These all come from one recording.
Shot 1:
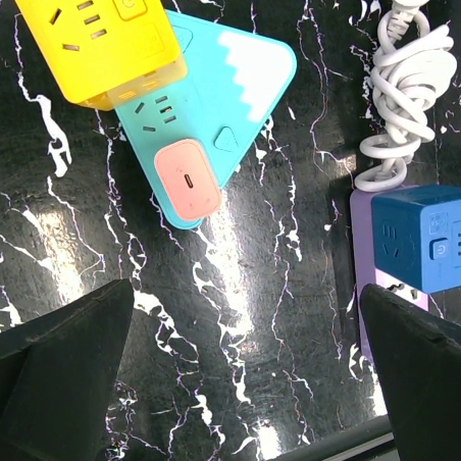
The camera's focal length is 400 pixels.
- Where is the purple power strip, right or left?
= right
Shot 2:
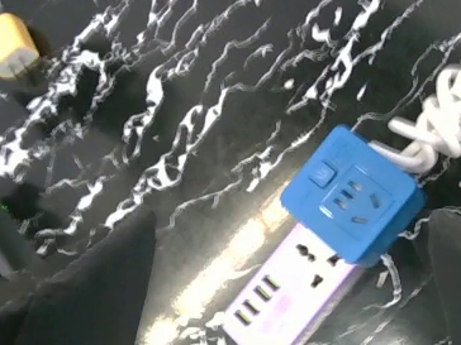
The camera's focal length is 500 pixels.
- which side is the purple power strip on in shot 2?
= right
